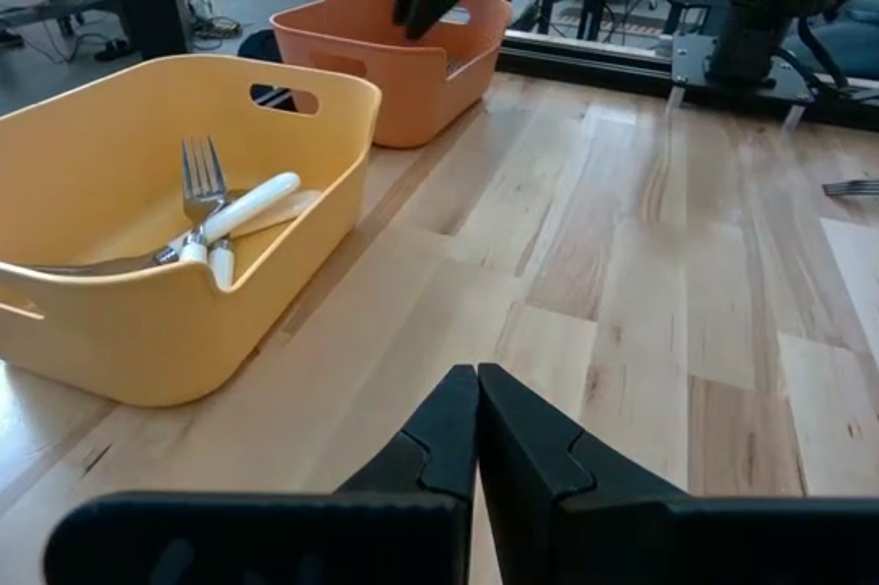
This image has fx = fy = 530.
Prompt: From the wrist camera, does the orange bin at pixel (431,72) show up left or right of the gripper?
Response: Left.

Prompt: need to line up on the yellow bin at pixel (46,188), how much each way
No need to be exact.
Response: 199 millimeters left, 19 millimeters up.

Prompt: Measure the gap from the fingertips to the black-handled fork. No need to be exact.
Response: 439 millimeters.

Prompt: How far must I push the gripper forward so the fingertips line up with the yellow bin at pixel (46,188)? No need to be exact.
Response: 161 millimeters.

